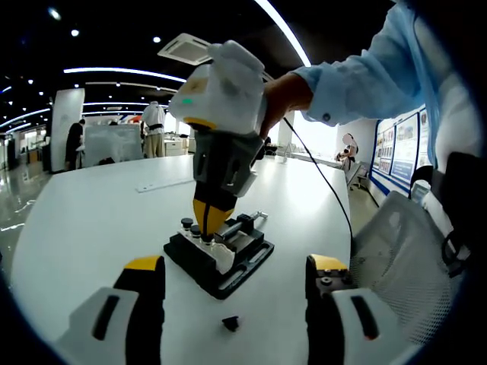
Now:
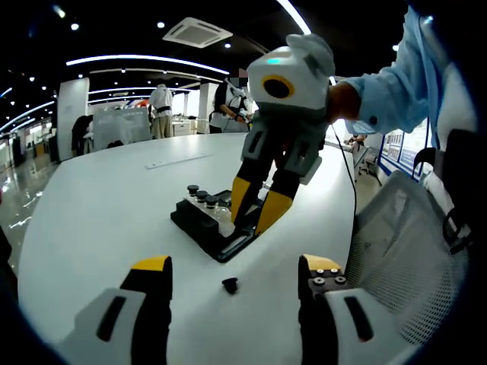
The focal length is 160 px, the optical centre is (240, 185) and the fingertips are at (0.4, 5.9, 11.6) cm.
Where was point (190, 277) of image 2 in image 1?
[188, 314]
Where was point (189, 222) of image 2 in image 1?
[184, 257]
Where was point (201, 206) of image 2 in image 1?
[196, 242]
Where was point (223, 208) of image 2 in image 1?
[220, 245]
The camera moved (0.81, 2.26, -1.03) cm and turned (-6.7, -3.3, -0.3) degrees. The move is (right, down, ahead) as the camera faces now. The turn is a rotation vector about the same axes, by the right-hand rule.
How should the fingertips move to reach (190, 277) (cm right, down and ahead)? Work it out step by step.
Match in image 1: (188, 314)
Lens distortion: too large to triangulate
Depth ≈ 16.8 cm
Right of the camera ≈ -6.2 cm
Down from the camera ≈ 11.6 cm
Offset = (right, down, depth) - fingertips = (-6.2, 11.6, 16.8) - (0.4, 5.9, 11.6) = (-6.6, 5.7, 5.2) cm
Between the fingers? no
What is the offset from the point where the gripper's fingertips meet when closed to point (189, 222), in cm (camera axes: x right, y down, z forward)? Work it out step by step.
Match in image 1: (184, 257)
Lens distortion: too large to triangulate
Depth ≈ 22.7 cm
Right of the camera ≈ -7.6 cm
Down from the camera ≈ 5.6 cm
Offset = (right, down, depth) - fingertips = (-7.6, 5.6, 22.7) - (0.4, 5.9, 11.6) = (-8.0, -0.3, 11.1) cm
Between the fingers? no
